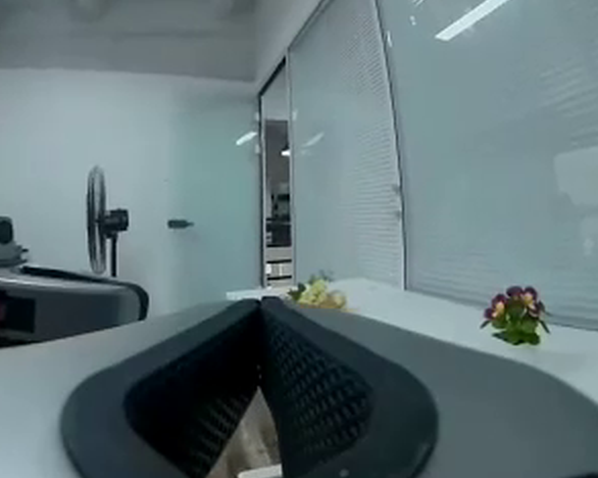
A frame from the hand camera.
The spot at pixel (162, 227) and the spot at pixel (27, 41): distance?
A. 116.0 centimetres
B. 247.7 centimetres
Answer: B
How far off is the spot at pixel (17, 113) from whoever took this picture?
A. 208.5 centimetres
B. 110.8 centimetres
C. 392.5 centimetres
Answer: A
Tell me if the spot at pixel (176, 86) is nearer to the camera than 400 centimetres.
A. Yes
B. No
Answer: A
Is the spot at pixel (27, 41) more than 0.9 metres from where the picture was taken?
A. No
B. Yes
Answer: B
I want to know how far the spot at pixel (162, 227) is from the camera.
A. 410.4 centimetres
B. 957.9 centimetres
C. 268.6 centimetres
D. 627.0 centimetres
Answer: C
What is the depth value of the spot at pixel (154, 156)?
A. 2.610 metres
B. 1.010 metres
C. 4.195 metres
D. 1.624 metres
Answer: A
